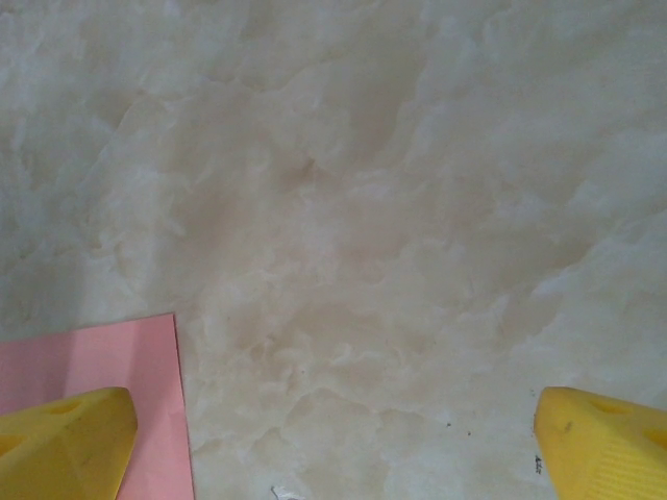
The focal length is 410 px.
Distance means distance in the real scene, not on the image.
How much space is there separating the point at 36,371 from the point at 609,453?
0.328 meters

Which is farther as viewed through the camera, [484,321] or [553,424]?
[484,321]

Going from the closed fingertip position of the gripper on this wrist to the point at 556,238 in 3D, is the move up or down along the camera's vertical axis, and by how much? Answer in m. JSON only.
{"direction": "up", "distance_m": 0.041}

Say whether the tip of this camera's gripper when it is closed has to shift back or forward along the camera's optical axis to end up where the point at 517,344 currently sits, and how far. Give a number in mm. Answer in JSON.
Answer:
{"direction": "forward", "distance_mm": 61}

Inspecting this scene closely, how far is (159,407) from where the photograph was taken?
0.228 m

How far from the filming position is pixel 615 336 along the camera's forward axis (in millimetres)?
141

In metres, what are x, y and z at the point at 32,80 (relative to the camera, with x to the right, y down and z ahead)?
(-0.220, -0.127, 0.296)

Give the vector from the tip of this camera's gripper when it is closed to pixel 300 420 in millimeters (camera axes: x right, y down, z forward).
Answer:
(-16, 42, 97)

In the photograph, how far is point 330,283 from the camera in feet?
0.617

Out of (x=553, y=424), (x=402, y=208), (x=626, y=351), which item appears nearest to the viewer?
(x=553, y=424)

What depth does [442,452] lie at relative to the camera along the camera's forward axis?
0.164m

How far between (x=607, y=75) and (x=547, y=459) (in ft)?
0.441

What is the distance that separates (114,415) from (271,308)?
0.383ft

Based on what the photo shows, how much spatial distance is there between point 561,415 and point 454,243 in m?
0.090

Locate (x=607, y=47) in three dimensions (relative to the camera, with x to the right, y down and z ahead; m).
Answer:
(0.099, -0.075, 0.147)

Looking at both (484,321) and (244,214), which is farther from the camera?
(244,214)

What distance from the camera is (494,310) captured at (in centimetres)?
15.8

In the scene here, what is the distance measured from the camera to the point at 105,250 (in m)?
0.254

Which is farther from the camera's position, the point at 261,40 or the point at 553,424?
the point at 261,40

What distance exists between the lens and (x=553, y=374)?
0.149 metres

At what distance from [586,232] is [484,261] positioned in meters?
0.037

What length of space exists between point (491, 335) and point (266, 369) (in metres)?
0.106

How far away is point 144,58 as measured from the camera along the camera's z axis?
0.248 metres

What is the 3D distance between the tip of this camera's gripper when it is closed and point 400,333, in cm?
8.5

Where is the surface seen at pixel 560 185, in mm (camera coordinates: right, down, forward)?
(84, -25, 151)

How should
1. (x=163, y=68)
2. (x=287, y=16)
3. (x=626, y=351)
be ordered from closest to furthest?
(x=626, y=351)
(x=287, y=16)
(x=163, y=68)

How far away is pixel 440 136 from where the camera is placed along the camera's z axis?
171 millimetres
